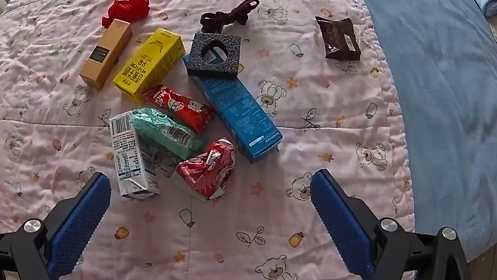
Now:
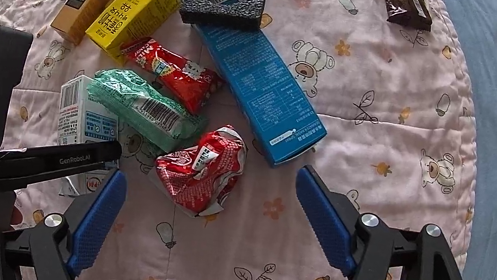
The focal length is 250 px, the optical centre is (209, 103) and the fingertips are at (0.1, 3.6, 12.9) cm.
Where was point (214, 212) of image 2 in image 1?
[218, 195]
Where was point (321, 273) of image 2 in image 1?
[296, 230]
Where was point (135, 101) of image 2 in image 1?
[163, 128]
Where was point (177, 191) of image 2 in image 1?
[196, 181]
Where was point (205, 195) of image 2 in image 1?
[212, 184]
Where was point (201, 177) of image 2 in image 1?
[211, 169]
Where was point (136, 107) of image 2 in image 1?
[164, 132]
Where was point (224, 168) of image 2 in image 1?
[224, 162]
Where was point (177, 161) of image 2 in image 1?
[193, 163]
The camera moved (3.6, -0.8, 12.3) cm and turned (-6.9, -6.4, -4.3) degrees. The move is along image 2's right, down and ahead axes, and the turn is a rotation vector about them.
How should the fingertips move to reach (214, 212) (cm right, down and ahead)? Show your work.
Same point in image 1: (218, 195)
Lens distortion: small
Corrected for the turn = (218, 195) rotated by (6.9, 6.4, 4.3) degrees = (240, 164)
Disparity in y = 164 - 212 = -48 px
Pixels from centre = 164 - 103 = 61 px
Depth = (focal length * move down - pixels from centre * move ahead) / disparity = (250 * (-0.8) - 61 * 12.3) / (-48) = (-200 - 750.3) / (-48) = -950.3 / (-48) = 19.8 cm
Right of the camera ~ 0.4 cm
Down from the camera ~ 9.2 cm
From the fingertips = (right, down, depth) - fingertips = (0.4, 9.2, 19.8) - (0.1, 3.6, 12.9) = (0.3, 5.6, 6.9) cm
If I closed now, would that point be between the fingertips? no
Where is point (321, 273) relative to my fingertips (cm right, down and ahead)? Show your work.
Same point in image 1: (296, 230)
Lens distortion: too large to triangulate
Estimated depth ~ 16.9 cm
Right of the camera ~ 10.0 cm
Down from the camera ~ 15.2 cm
From the fingertips = (right, down, depth) - fingertips = (10.0, 15.2, 16.9) - (0.1, 3.6, 12.9) = (9.9, 11.6, 4.0) cm
If I closed now, would that point be between the fingertips? no
